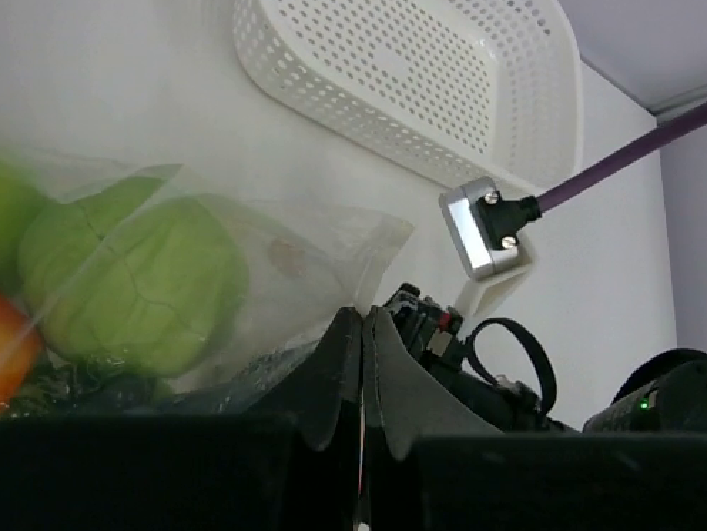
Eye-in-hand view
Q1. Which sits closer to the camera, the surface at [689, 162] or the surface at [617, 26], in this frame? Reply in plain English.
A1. The nearer one is the surface at [617, 26].

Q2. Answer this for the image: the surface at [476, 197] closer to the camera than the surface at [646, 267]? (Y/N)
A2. Y

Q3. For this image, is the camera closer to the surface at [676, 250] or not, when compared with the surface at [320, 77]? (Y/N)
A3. N

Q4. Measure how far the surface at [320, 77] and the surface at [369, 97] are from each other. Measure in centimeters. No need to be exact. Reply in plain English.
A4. roughly 4 centimetres

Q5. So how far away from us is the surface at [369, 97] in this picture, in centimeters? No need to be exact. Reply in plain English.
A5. I'd say 37 centimetres.

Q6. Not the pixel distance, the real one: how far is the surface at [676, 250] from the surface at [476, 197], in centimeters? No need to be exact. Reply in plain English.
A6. My estimate is 71 centimetres.

